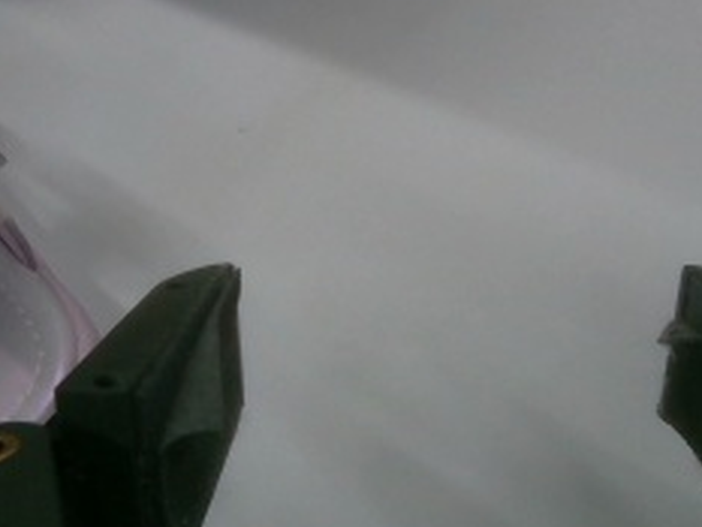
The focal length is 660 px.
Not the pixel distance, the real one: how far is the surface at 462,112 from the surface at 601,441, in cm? 10.0
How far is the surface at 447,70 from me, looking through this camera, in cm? 19.8
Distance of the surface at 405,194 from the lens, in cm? 16.9
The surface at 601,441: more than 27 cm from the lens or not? No
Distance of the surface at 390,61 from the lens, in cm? 20.3
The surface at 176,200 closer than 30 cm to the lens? Yes
